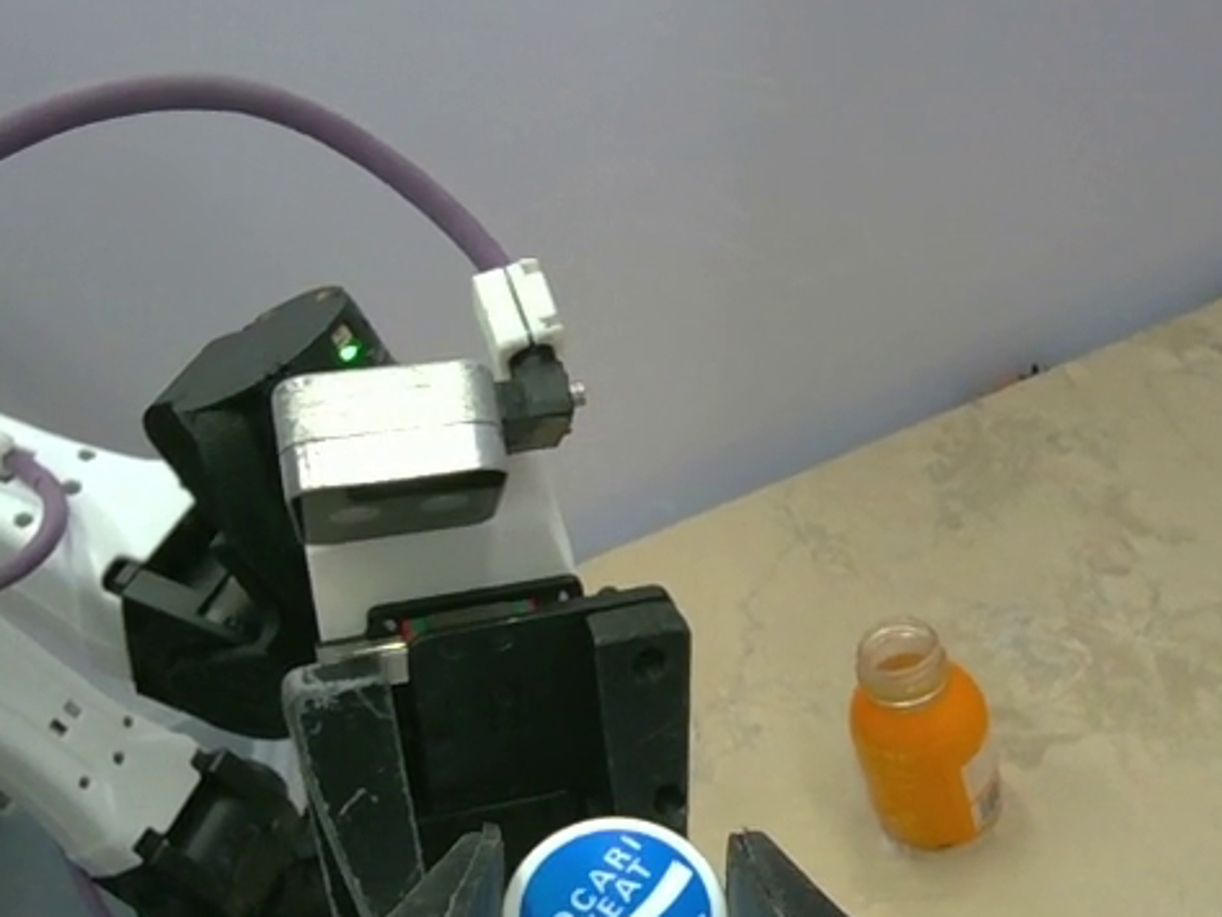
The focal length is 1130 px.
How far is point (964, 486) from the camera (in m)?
0.739
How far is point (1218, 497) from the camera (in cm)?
65.8
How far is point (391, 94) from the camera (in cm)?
64.6
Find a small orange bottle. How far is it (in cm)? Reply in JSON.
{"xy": [923, 745], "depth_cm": 50.1}
